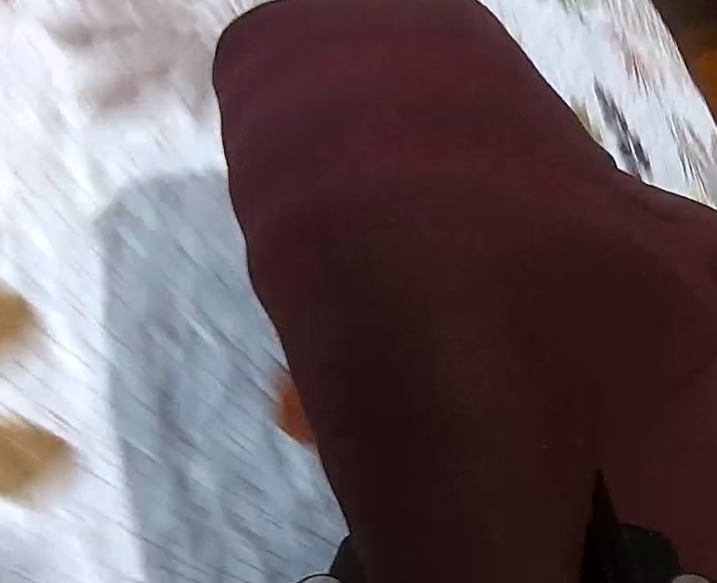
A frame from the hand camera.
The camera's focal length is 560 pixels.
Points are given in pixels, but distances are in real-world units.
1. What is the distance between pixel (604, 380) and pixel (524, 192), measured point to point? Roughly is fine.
Around 0.05 m, point to point.
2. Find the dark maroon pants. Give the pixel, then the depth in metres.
(505, 268), 0.11 m
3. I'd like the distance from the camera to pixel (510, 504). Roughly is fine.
Close to 0.09 m.
